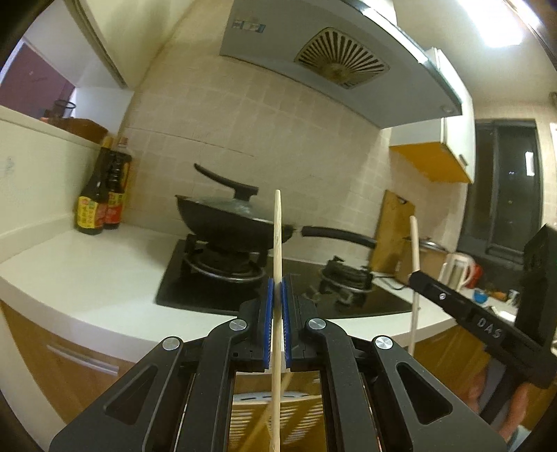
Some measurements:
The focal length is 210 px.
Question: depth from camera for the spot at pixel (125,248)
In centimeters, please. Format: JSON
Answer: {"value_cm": 44.2}

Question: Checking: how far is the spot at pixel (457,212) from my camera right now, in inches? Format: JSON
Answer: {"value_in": 43.8}

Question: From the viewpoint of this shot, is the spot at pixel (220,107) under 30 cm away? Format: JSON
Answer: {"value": false}

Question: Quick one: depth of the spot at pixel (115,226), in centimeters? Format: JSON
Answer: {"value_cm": 54.7}

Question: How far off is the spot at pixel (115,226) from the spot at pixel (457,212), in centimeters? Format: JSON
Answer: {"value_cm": 187.6}

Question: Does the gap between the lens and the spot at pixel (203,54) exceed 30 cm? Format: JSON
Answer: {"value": true}

